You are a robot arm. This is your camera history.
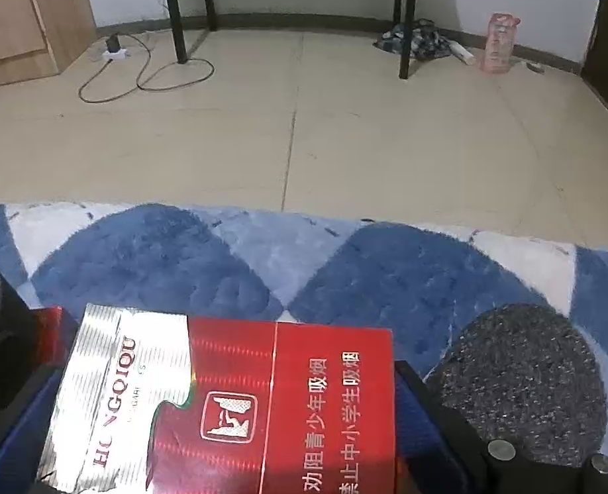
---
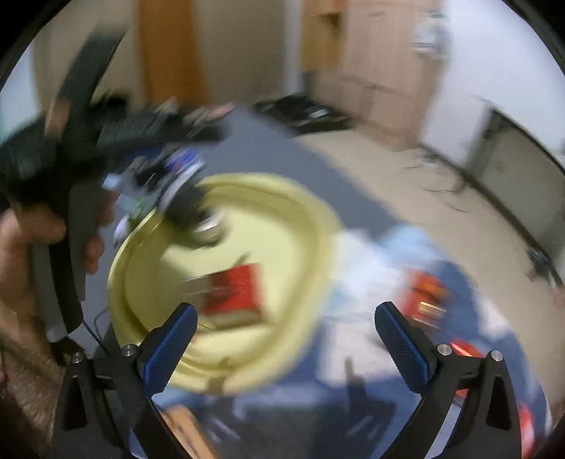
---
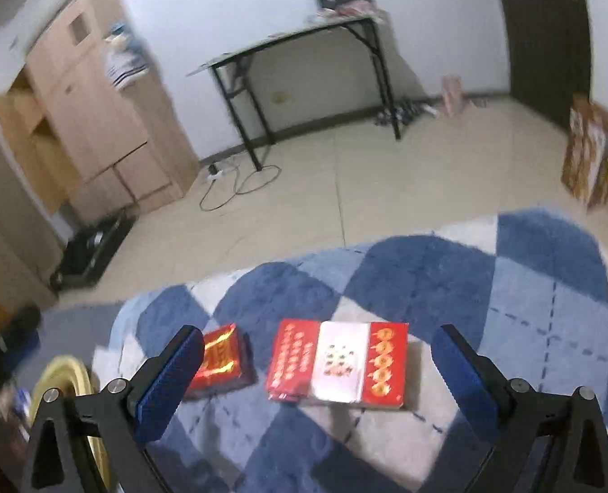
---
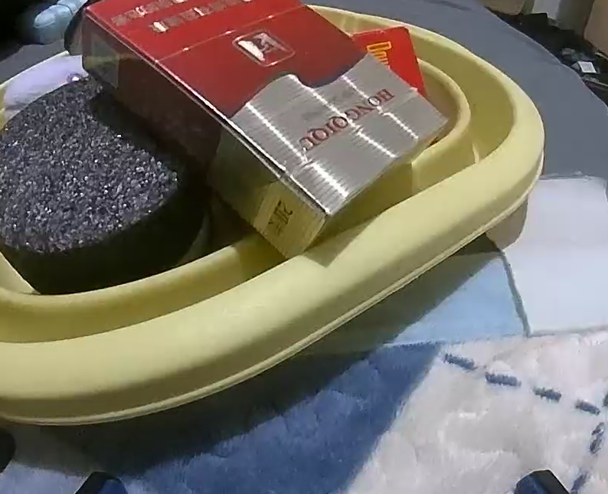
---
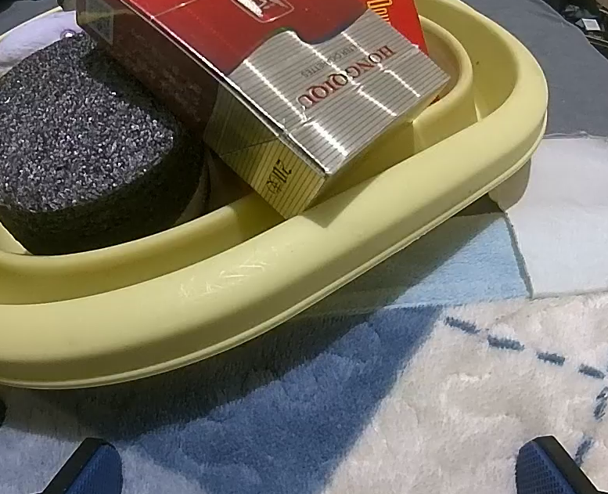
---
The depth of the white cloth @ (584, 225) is 15.7 centimetres.
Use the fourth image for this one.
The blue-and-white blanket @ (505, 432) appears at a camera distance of 11.6 centimetres.
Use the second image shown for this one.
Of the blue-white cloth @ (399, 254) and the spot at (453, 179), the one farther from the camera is the spot at (453, 179).
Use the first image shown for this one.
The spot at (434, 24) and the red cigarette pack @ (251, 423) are 189.0 centimetres apart.
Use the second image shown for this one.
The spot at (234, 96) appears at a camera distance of 156.7 centimetres.
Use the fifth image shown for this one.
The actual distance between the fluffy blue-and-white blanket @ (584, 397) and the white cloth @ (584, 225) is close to 6.5 centimetres.
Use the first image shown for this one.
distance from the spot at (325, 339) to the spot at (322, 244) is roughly 10.4 centimetres
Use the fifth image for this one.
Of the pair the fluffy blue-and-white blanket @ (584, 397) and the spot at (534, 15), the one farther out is the spot at (534, 15).
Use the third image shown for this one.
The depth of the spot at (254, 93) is 159.0 centimetres.
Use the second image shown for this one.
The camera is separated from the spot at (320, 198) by 33.6 centimetres.
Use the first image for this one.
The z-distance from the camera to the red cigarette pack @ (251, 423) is 9.3 centimetres.
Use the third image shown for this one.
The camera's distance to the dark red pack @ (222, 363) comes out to 20.9 centimetres.
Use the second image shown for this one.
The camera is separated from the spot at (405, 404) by 16.0 centimetres.
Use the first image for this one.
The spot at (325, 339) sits 10.9 centimetres from the camera.
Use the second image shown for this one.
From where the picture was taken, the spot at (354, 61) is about 123.4 centimetres away.
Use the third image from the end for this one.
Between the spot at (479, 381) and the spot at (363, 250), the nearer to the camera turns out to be the spot at (479, 381).
